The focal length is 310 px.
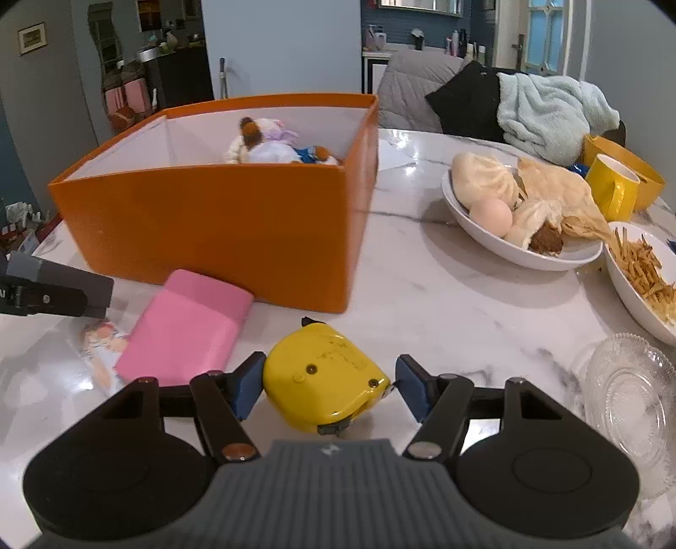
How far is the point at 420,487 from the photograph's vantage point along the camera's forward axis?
0.048 meters

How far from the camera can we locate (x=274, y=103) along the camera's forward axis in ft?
0.991

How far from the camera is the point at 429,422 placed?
0.072 metres

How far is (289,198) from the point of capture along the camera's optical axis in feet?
0.529

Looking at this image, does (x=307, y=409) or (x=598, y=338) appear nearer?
(x=307, y=409)

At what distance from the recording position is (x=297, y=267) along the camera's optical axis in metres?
0.200

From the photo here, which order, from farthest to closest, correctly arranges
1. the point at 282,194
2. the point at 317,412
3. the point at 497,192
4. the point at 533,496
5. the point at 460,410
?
the point at 497,192
the point at 282,194
the point at 317,412
the point at 460,410
the point at 533,496

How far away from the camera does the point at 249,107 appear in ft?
1.009

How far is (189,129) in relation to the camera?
330 millimetres

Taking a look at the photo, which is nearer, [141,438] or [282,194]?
[141,438]

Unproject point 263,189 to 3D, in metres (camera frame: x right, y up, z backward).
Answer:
(-0.043, 0.060, -0.159)

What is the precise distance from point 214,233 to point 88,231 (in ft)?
0.511

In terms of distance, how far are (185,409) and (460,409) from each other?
80 millimetres

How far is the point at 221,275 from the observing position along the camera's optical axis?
0.222 m

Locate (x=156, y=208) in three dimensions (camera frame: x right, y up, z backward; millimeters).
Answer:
(-129, 64, -183)

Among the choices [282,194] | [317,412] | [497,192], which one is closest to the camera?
[317,412]

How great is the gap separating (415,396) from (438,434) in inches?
1.68

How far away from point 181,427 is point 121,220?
16.3 centimetres

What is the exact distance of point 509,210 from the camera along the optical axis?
0.850ft

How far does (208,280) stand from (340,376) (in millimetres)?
148

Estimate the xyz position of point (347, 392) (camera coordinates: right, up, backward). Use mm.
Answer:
(1, -33, -113)

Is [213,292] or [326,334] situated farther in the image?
[213,292]

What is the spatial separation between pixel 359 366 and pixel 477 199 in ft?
0.754
